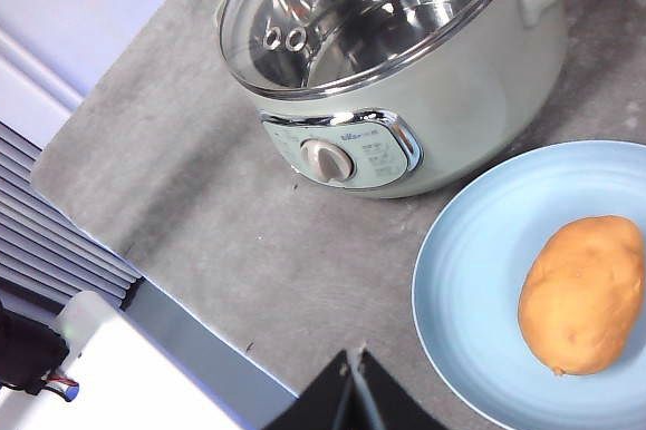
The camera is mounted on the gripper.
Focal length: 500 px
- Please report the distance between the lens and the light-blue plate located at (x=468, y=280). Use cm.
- 35 cm
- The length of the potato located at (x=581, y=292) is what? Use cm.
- 9 cm
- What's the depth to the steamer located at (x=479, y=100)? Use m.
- 0.32 m
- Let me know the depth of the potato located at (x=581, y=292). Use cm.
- 27 cm
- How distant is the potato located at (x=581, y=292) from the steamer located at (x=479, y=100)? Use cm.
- 14 cm
